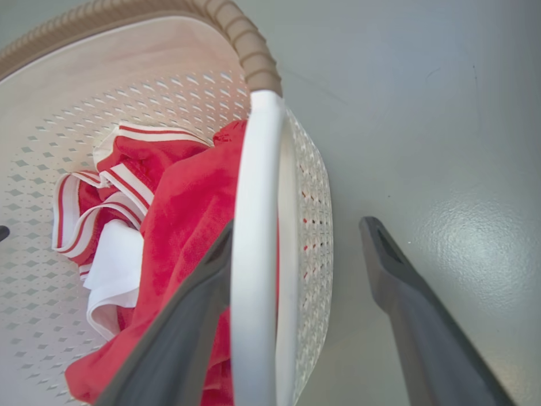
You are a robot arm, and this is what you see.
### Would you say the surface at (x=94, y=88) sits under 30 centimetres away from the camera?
Yes

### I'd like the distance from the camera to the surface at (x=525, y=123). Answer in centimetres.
16.0 centimetres

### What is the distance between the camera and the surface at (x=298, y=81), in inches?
9.4 inches

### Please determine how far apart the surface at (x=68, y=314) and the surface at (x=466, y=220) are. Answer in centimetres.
33.0 centimetres

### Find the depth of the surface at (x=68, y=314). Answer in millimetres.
258 millimetres

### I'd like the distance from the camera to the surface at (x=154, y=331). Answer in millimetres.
66 millimetres

